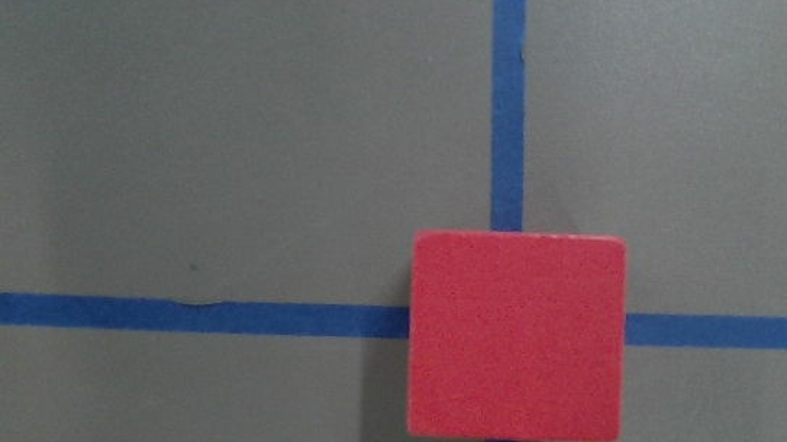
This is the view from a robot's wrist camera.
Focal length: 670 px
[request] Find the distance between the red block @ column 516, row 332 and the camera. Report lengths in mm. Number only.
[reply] 159
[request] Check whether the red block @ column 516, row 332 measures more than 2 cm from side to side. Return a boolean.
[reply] True
